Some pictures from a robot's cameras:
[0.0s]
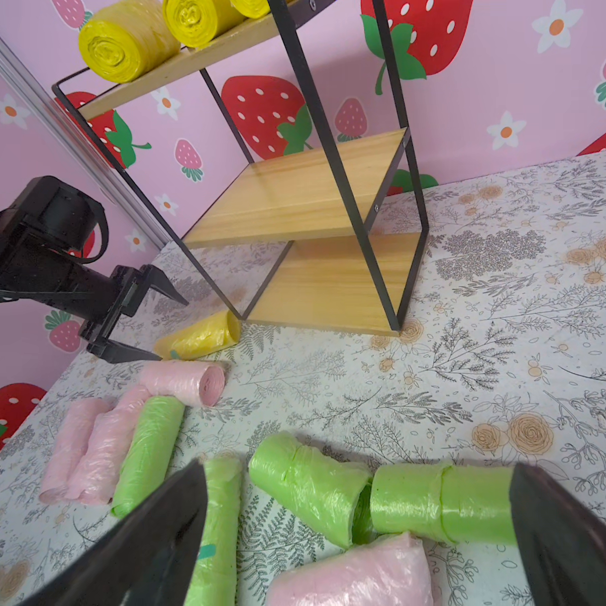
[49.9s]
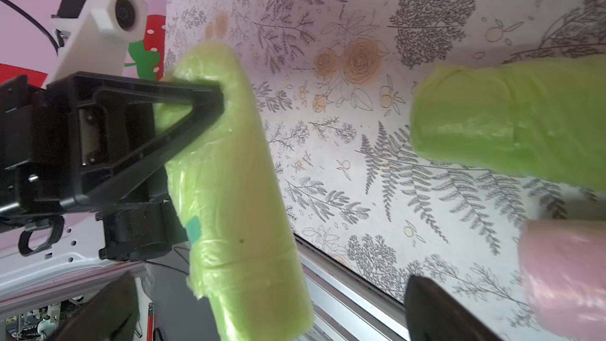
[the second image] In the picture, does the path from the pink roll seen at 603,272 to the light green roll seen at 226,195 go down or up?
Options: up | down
up
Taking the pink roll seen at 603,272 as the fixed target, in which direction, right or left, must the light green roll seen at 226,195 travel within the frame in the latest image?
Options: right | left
right
